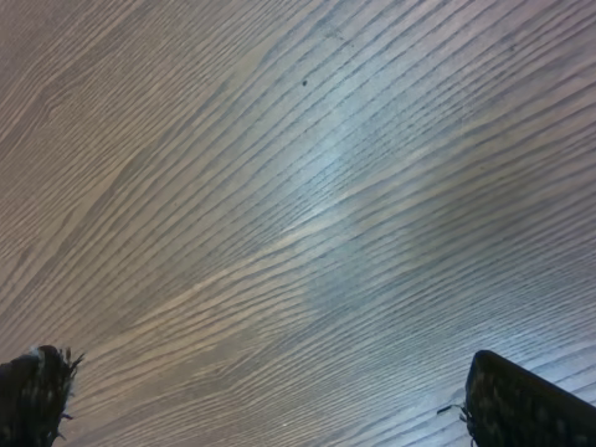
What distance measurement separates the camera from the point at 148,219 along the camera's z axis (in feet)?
1.117

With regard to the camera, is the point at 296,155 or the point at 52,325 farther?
the point at 52,325

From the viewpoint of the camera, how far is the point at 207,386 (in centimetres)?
35.6

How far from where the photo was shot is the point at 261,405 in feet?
1.133

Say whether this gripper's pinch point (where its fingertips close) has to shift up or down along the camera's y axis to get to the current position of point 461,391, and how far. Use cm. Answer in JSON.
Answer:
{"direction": "down", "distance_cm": 8.8}

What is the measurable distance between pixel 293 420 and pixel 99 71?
0.336 metres

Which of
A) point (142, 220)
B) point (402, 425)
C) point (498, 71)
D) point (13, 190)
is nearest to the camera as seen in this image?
point (498, 71)

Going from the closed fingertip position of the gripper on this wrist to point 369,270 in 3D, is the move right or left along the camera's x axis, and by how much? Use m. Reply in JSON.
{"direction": "right", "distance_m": 0.058}

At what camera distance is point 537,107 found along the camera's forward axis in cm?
25.4

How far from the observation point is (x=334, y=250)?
0.303 m

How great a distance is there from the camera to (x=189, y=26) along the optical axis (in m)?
0.300

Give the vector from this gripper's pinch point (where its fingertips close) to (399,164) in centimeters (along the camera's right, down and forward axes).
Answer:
(7.5, -7.5, 18.6)

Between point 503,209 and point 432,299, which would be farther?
point 432,299

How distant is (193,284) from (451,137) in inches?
9.08

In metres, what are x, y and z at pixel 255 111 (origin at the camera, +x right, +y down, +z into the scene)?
(-0.032, -0.084, 0.299)

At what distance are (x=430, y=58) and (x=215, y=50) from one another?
0.153m

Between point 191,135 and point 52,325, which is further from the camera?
point 52,325

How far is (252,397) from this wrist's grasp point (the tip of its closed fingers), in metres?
0.279

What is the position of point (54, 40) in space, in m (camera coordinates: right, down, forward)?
(-0.211, -0.158, 0.332)

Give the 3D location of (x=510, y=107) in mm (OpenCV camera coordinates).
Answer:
(132, -72, 257)

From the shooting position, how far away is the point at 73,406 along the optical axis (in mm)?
406

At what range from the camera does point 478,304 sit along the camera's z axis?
28.4cm

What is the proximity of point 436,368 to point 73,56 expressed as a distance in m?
0.385

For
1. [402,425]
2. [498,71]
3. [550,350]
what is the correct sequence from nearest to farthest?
1. [498,71]
2. [550,350]
3. [402,425]

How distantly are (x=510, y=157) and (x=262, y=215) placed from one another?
17.4 centimetres

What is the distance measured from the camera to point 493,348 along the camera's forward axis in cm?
28.7

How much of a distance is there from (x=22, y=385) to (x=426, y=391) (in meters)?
0.292
